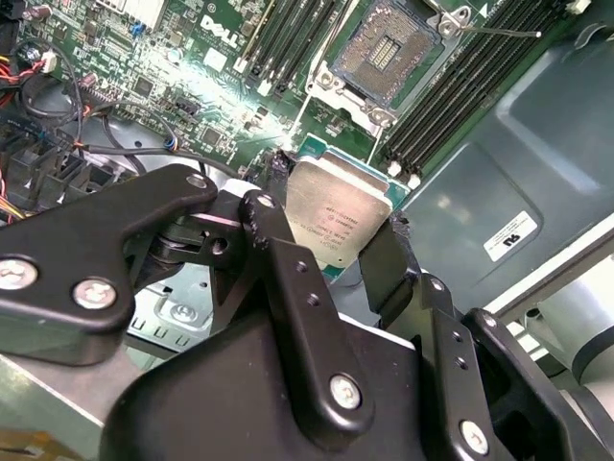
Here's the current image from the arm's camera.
Input: Which of the spot at pixel x=612, y=148 and the cpu at x=337, y=221 is the camera farther from?
Output: the spot at pixel x=612, y=148
Input: Measure how far the cpu at x=337, y=221 and the spot at pixel x=82, y=202 are from each other.
Output: 9.3 centimeters
Input: Which is nearest the camera out of the spot at pixel x=330, y=45 and the spot at pixel x=491, y=395?
Output: the spot at pixel x=491, y=395
Input: What's the camera's distance to the spot at pixel x=465, y=261?
Output: 23.1 centimeters
Input: what depth is the spot at pixel x=599, y=272 at
Output: 34.1 centimeters
Input: Estimate the camera's range to the spot at pixel x=82, y=202.
Output: 7.8 centimeters
